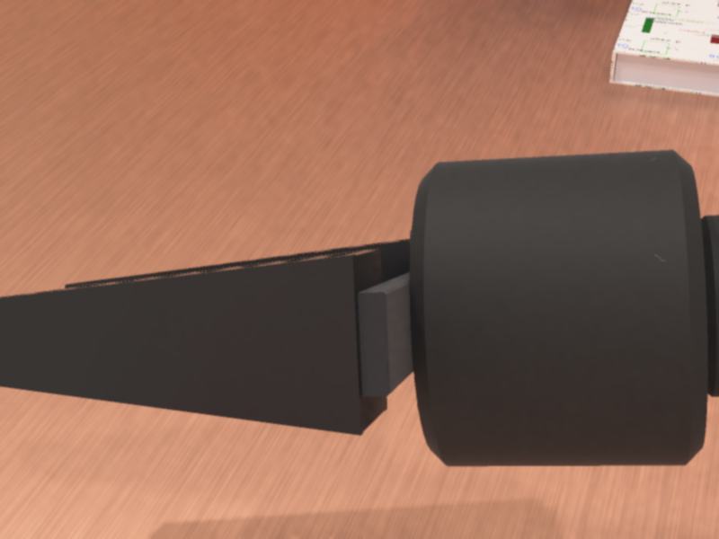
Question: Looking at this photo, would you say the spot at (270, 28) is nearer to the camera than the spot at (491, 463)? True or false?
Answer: False

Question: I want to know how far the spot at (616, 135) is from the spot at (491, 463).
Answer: 360 millimeters

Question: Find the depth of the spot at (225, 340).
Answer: 251 millimeters

